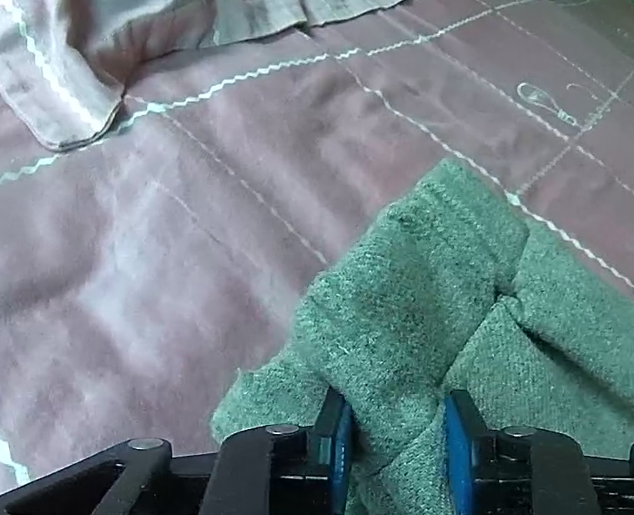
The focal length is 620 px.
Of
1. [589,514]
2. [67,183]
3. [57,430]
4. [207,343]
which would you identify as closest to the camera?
[589,514]

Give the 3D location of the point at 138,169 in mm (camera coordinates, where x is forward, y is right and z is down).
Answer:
(238, -71, -34)

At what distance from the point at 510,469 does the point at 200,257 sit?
14.1 centimetres

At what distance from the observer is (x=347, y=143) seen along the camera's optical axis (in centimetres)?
31.2

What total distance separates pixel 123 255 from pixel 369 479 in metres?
0.121

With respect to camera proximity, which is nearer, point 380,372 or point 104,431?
point 380,372

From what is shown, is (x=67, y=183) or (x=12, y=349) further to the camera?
(x=67, y=183)

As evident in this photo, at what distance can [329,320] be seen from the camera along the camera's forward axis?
0.461ft

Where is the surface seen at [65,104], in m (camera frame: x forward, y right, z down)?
(0.242, -0.107, -0.063)

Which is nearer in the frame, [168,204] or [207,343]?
[207,343]

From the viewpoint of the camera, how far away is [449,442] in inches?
4.84

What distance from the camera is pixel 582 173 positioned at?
401 mm

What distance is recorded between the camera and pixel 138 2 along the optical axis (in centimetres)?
28.4

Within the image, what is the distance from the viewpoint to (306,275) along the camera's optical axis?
226 mm

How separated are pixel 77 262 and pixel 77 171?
0.047 meters

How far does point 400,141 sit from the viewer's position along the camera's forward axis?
0.331 metres

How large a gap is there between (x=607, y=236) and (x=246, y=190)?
224mm

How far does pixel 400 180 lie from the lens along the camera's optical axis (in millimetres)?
301

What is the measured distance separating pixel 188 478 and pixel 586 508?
60 millimetres

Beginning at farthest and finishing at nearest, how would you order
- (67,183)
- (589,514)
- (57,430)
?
(67,183) > (57,430) > (589,514)

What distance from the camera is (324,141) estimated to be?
1.005 ft

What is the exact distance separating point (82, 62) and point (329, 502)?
221mm

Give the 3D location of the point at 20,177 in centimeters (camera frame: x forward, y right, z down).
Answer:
(21.5, -11.2, -2.9)
